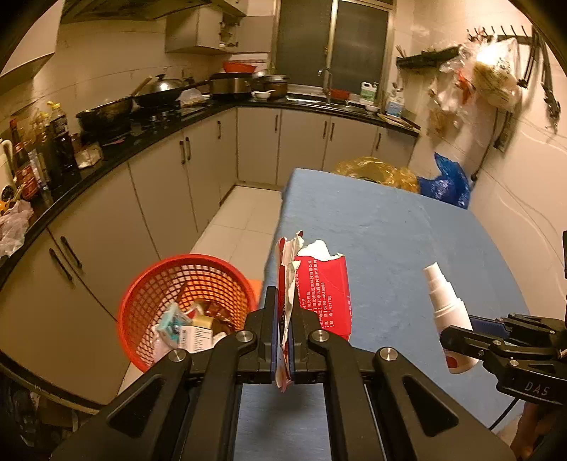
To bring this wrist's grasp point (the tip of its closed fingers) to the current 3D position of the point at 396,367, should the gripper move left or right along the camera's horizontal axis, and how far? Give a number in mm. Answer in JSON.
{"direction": "right", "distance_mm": 39}

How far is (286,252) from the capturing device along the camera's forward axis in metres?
0.131

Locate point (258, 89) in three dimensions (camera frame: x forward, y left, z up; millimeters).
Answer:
(1659, 220, 1334)

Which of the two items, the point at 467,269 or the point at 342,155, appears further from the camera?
the point at 342,155

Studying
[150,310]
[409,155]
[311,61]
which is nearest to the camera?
[150,310]

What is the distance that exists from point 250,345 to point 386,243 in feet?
1.340

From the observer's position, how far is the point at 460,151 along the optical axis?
0.808m

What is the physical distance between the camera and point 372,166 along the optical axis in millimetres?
1084

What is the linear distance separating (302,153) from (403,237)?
1.392 meters

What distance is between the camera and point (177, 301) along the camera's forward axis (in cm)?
36.0

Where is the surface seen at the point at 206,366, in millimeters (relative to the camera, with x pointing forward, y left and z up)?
(66, 28, -48)

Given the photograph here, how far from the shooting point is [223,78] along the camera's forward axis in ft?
4.268

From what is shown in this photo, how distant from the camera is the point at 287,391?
20.0cm

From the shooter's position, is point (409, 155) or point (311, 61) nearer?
point (409, 155)

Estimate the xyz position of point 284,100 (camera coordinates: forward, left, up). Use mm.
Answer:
(1563, -15, 1130)

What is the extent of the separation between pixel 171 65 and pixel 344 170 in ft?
5.127

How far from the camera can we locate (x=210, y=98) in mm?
1447

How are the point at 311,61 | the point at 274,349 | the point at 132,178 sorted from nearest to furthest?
the point at 274,349 → the point at 132,178 → the point at 311,61

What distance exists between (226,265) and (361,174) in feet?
3.291

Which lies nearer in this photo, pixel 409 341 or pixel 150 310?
pixel 409 341

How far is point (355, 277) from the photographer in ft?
1.110

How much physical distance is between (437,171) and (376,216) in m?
1.022

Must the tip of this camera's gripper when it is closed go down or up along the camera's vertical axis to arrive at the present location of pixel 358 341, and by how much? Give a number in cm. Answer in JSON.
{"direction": "down", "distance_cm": 10.6}

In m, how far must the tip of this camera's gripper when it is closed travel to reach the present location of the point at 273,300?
0.031

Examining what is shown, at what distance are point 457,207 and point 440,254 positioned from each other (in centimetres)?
36.6

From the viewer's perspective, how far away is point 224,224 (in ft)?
5.027

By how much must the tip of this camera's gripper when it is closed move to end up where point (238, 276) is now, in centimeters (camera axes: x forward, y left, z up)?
(17.9, 6.3, -2.5)
